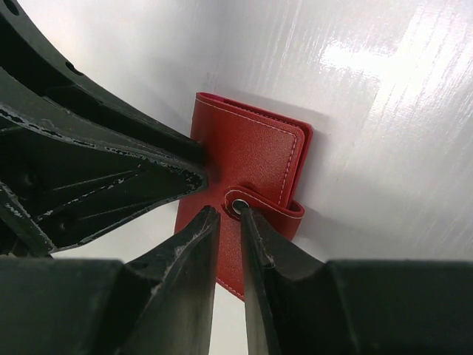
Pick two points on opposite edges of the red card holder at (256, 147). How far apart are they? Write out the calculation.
True span ~ 10.7 cm
Edges: (228, 289), (257, 108)
Apparent span = sqrt((257 - 228)**2 + (289 - 108)**2) = 183 px
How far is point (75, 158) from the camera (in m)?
0.120
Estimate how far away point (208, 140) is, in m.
0.165
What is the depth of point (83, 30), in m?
0.248
